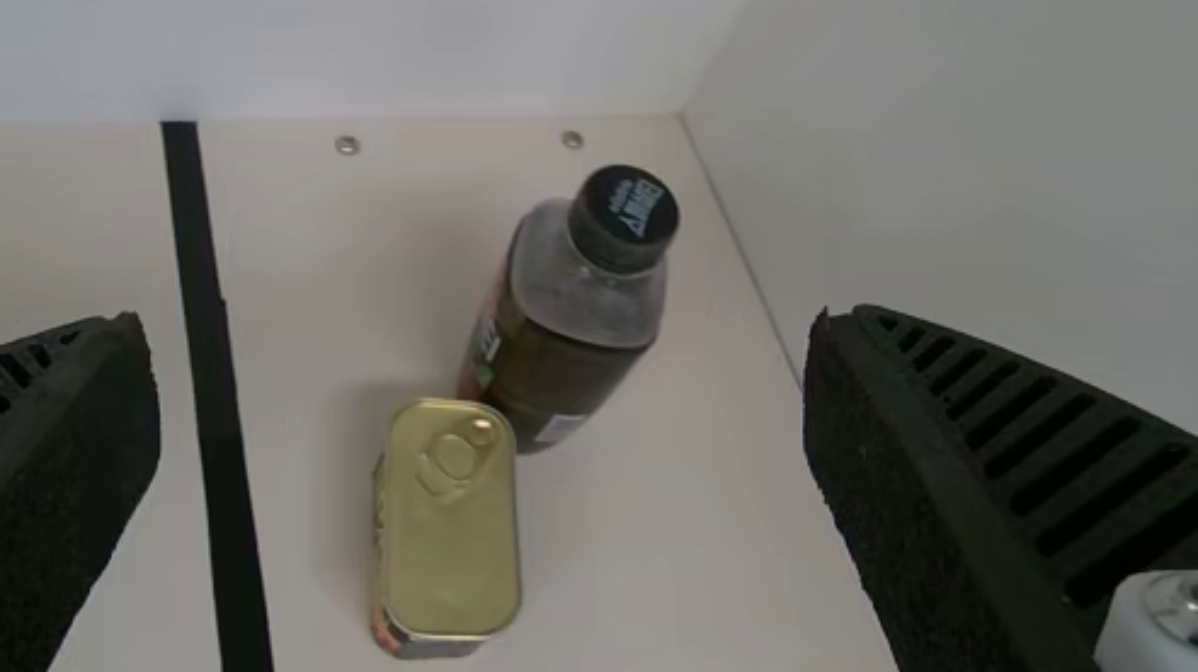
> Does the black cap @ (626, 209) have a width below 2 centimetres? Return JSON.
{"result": false}
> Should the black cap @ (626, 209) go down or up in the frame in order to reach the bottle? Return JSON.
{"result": "down"}
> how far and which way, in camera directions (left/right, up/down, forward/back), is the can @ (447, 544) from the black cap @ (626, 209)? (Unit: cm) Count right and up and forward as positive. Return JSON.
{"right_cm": -7.0, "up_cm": -13.3, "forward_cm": 3.4}
